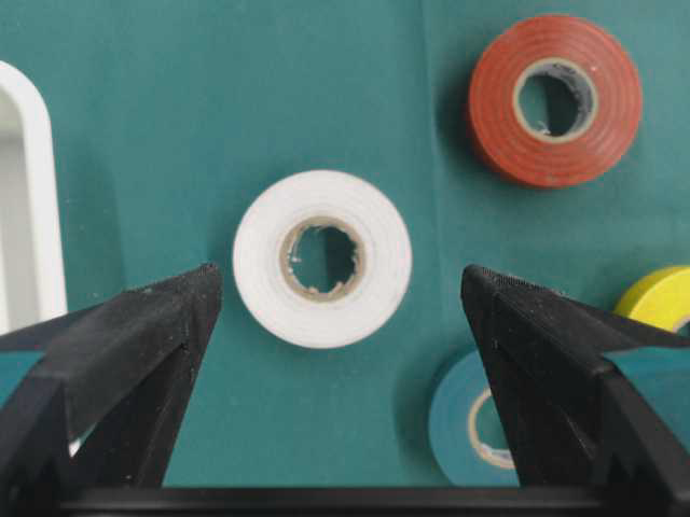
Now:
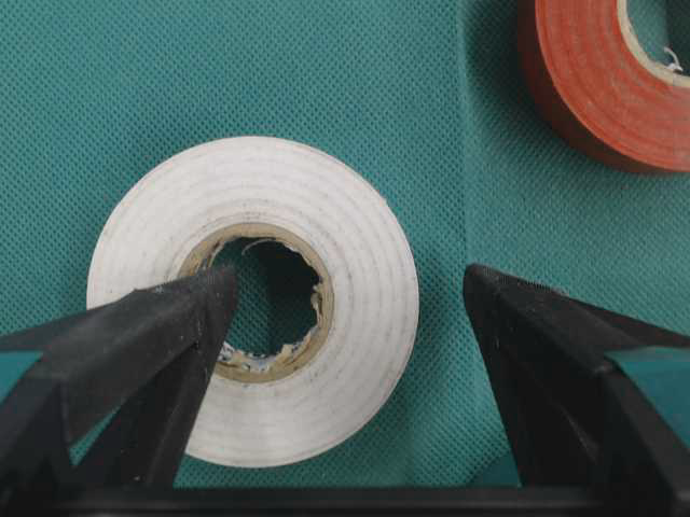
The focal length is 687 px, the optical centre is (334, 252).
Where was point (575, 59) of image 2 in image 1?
[490, 128]
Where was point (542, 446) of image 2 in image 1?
on the gripper
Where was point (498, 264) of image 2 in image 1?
[455, 239]
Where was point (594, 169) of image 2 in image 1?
[508, 186]
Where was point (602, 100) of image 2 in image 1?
[505, 149]
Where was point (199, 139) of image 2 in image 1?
[289, 171]
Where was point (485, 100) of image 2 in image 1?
[446, 149]
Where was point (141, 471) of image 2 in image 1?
on the gripper
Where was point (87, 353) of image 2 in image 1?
on the gripper
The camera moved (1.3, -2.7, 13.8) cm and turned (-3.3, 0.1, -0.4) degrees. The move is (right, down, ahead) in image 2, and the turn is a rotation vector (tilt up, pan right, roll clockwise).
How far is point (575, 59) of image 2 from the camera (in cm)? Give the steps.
In image 1: (490, 128)
Lens distortion: small
Without the rotation = (490, 128) rotated by (3.3, -0.1, 0.4) degrees = (492, 88)
Disparity in x = 492 - 575 = -83 px
Pixels from centre = 492 - 334 = 158 px
Depth = (focal length * move right - pixels from centre * move ahead) / disparity = (687 * 1.3 - 158 * 13.8) / (-83) = (893.1 - 2180.4) / (-83) = -1287.3 / (-83) = 15.5 cm
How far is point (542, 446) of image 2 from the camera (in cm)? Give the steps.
In image 1: it moves with the camera, so can't triangulate
Estimated depth ~ 12.7 cm
